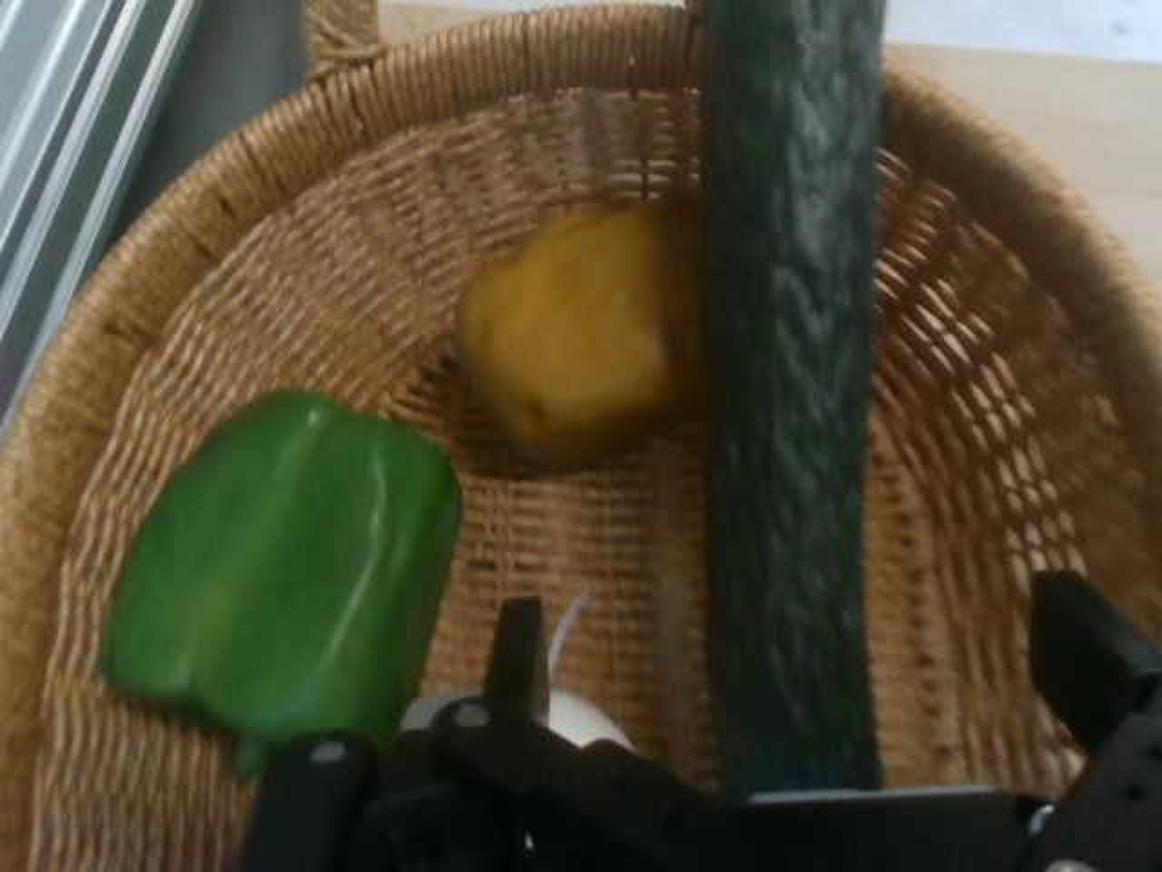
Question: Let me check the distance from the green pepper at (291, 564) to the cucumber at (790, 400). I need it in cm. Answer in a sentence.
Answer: A string stretched from the green pepper at (291, 564) to the cucumber at (790, 400) would measure 11.4 centimeters.

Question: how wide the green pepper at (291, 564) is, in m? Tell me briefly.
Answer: For the green pepper at (291, 564), the width is 0.070 meters.

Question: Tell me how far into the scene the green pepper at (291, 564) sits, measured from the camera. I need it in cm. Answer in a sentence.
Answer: From the lens, the green pepper at (291, 564) is about 24.1 centimeters away.

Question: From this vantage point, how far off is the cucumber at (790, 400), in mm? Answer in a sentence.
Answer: From where the picture was taken, the cucumber at (790, 400) is about 210 millimeters away.

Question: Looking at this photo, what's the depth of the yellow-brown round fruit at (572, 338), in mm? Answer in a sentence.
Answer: The distance from the camera to the yellow-brown round fruit at (572, 338) is 261 millimeters.

